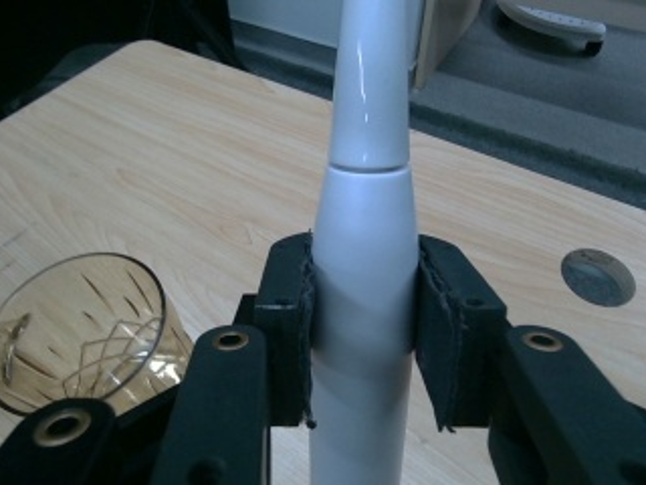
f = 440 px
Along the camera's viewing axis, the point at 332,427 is 3.8 inches out.
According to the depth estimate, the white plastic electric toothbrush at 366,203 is 3.2 inches from the camera.
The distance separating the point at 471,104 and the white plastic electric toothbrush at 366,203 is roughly 55.6 inches.
